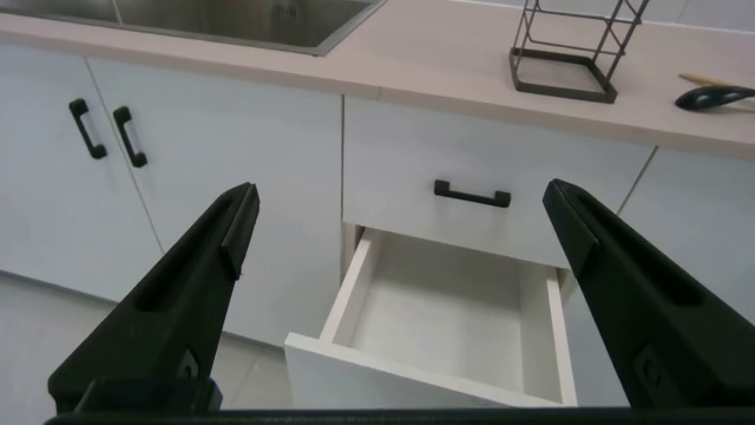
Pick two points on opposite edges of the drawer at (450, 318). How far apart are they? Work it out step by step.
Real size ≈ 33.4 cm
Endpoints: (328, 318), (562, 318)
Apparent size = 562 - 328 = 234 px
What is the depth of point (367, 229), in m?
0.66
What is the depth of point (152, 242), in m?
0.77
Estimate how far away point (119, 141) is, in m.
0.63
